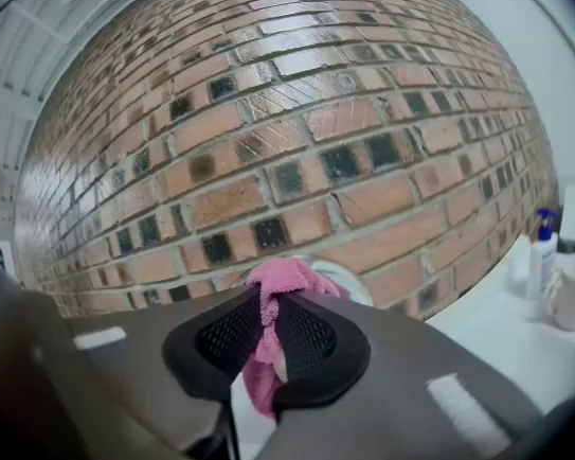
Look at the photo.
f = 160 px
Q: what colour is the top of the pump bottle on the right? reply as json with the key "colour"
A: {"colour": "blue"}
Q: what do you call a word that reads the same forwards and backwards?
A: a word that reads the same both ways is called a palindrome.
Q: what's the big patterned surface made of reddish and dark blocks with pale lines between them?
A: it's a brick wall.
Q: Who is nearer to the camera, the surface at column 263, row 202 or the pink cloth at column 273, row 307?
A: pink cloth at column 273, row 307
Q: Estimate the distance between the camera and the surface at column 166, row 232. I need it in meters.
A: 0.207
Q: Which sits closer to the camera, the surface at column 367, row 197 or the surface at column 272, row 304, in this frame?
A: surface at column 272, row 304
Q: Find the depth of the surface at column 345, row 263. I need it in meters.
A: 0.208
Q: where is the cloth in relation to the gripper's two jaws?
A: between the two jaws
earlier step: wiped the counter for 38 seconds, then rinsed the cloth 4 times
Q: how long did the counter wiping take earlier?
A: the counter wiping took 38 seconds.
